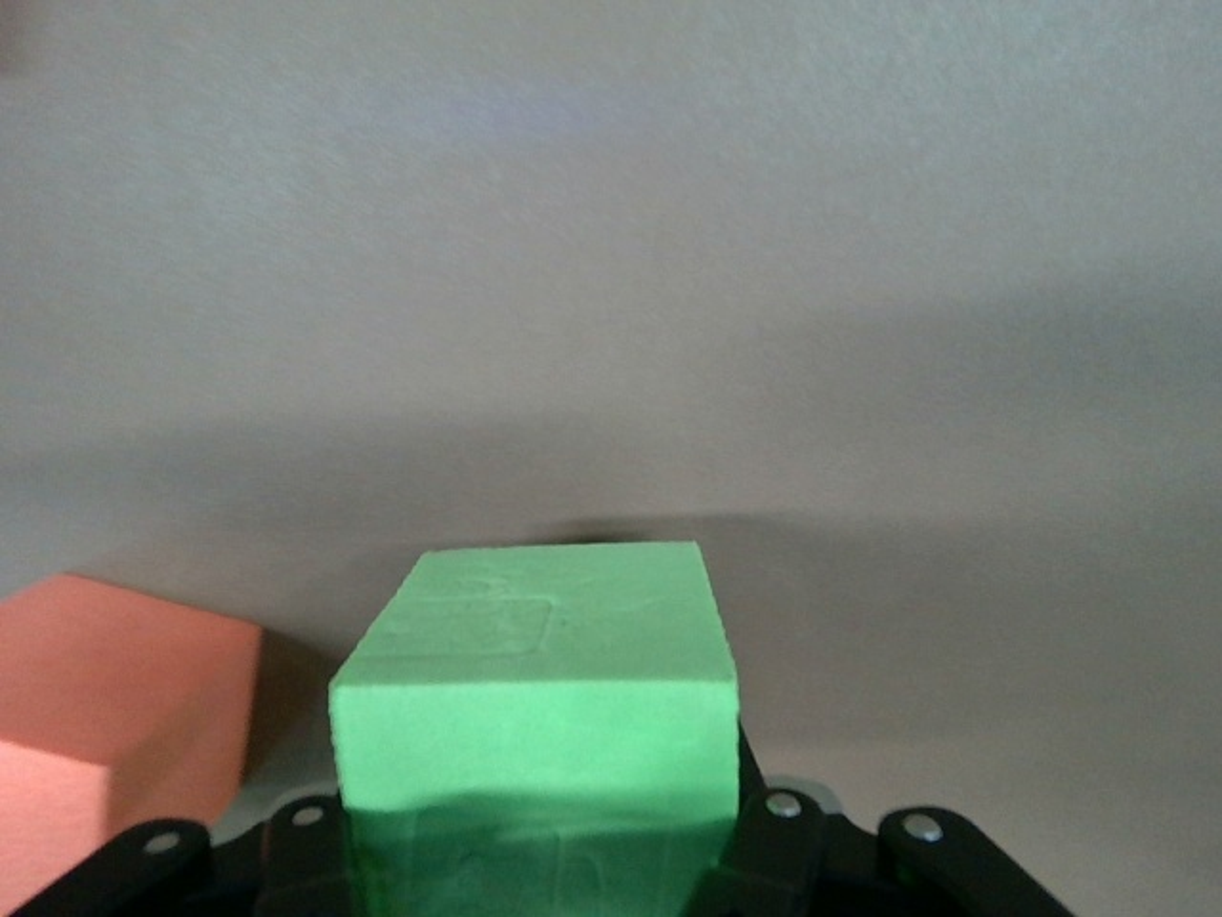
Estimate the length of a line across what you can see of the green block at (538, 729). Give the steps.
Physical size ≈ 5.6 cm
Opposite edges: (333, 729), (736, 729)
Size in pixels = 736 − 333 = 403 px
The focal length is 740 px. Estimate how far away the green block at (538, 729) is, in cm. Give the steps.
Distance = focal length × physical size / size in pixels = 740 × 5.6 / 403 = 10.3 cm
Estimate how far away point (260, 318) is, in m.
0.184
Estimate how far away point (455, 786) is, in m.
0.102
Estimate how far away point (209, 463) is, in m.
0.195
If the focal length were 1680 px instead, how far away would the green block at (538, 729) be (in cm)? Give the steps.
Distance = focal length × physical size / size in pixels = 1680 × 5.6 / 403 = 23.3 cm
